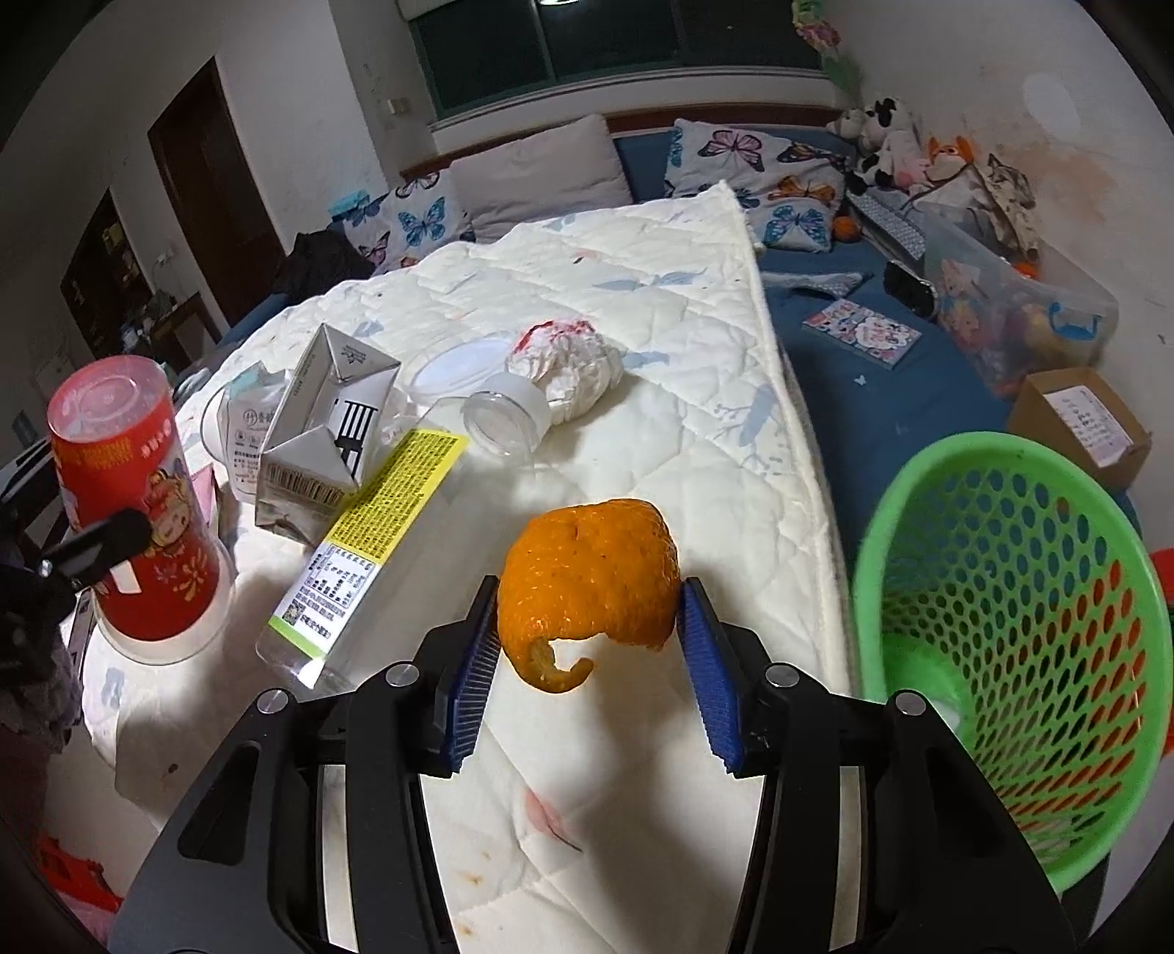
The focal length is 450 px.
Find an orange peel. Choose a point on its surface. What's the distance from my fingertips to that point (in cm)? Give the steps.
Where the fingertips would meet: pixel (595, 598), depth ~ 12.9 cm
Orange peel: pixel (585, 571), depth ~ 10.5 cm
Ahead = object depth - fingertip depth = 10.5 - 12.9 = -2.4 cm
Right of the fingertips ~ -0.3 cm
Down from the fingertips ~ -1.4 cm
Distance = sqrt(ahead**2 + right**2 + down**2) = sqrt((-2.4)**2 + (-0.3)**2 + (-1.4)**2) = 2.8 cm
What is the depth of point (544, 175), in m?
1.273
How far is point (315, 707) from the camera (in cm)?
6.8
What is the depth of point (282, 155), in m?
1.385
